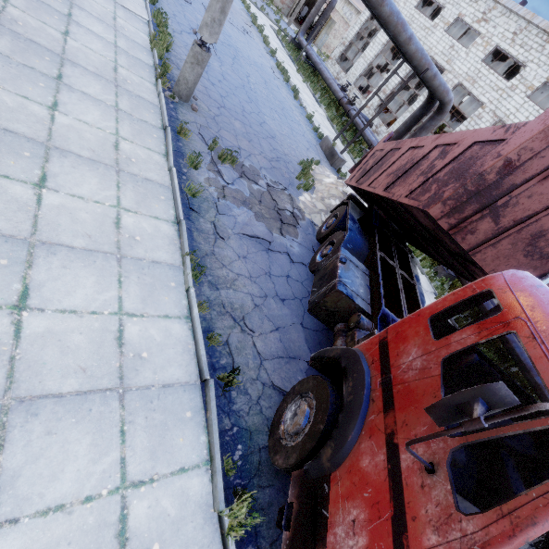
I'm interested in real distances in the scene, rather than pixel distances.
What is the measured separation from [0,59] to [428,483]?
27.6ft

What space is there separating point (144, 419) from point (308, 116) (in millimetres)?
17270

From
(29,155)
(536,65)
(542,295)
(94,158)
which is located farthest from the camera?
(536,65)

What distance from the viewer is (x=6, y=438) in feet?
8.91

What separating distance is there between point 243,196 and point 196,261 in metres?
3.10

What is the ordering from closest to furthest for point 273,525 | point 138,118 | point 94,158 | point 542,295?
point 542,295 → point 273,525 → point 94,158 → point 138,118

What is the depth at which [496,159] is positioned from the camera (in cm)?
365

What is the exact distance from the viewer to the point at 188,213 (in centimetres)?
603

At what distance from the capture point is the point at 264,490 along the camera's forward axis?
12.5 feet

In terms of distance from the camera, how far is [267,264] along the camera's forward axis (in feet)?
21.9

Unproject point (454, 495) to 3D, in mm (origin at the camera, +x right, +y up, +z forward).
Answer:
(1183, -1457, 1873)

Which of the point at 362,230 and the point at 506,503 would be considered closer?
the point at 506,503

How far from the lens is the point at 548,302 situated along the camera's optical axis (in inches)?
88.2

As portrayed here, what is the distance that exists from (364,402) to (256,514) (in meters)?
1.63

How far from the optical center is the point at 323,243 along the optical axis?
25.7ft

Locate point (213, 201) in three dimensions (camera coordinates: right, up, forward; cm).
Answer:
(-137, 164, 677)

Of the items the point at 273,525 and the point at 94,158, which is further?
the point at 94,158

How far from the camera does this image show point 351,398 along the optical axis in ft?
10.2

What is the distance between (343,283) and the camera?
5.11 metres

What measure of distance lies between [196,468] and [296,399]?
5.07 feet

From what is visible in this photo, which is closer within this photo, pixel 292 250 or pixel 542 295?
pixel 542 295

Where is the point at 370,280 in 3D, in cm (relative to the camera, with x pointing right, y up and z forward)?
(196, -14, 597)

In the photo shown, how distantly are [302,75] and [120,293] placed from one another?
2492 cm
